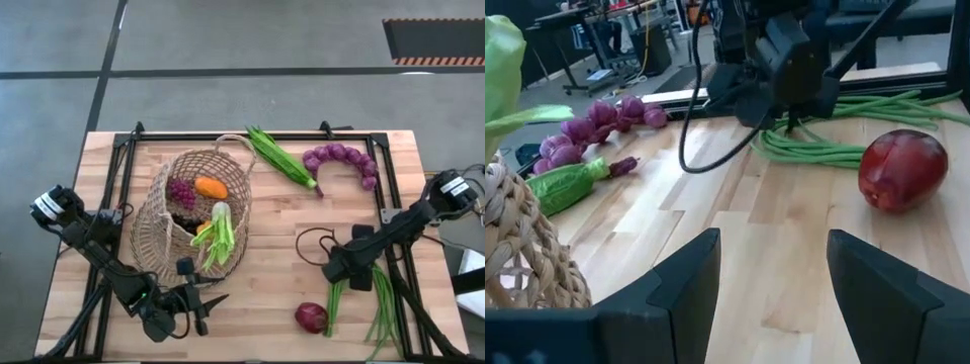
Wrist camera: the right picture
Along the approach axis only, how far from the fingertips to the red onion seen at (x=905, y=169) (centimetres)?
19.5 centimetres or so.

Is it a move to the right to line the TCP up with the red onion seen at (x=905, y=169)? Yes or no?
yes

